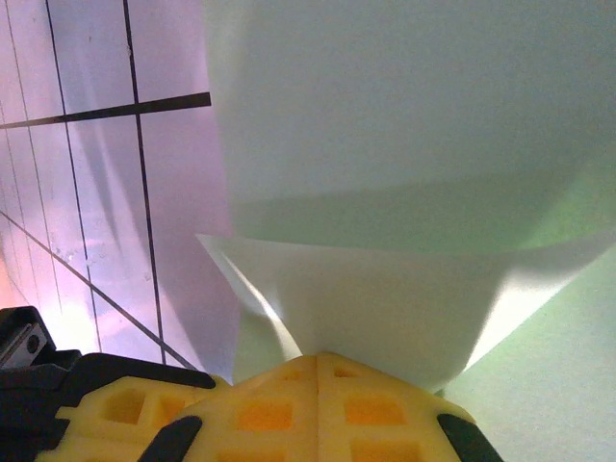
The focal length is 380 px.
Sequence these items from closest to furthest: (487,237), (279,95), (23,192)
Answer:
1. (487,237)
2. (279,95)
3. (23,192)

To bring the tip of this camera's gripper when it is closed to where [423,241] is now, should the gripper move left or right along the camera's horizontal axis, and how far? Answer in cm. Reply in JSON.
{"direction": "right", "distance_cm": 1.9}

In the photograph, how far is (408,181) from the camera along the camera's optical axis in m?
0.07

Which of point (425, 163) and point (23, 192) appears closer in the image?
point (425, 163)

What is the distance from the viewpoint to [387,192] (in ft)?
0.24

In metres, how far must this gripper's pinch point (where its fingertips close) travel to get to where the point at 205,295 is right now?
0.06

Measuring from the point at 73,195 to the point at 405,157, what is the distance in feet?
0.74

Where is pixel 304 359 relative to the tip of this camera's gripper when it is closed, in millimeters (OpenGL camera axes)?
(-3, 6, 8)

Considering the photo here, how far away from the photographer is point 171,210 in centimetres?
13.9

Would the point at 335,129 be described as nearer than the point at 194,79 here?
Yes

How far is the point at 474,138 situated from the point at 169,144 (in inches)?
4.09

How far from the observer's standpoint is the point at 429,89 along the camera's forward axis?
0.06m

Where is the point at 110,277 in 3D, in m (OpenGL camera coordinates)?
(-0.107, -0.023, -0.205)

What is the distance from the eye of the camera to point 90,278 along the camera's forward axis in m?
0.23

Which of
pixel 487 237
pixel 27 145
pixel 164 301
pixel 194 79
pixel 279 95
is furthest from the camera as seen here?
pixel 27 145

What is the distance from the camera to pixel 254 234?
0.10 m

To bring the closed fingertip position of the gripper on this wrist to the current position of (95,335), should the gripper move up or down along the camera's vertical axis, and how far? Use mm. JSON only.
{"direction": "down", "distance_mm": 33}

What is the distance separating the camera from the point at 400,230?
0.07 metres

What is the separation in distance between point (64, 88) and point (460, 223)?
22.3 cm

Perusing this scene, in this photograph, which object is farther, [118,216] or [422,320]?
[118,216]

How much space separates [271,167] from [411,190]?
0.04 m

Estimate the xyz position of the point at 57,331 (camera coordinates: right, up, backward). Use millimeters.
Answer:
(-232, -89, -349)

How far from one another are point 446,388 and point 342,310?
0.086 ft

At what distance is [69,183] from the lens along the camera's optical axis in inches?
9.00

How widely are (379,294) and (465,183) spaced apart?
0.03m

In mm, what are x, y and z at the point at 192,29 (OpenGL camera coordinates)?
(-33, 60, -109)

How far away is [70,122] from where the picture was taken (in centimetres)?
20.6
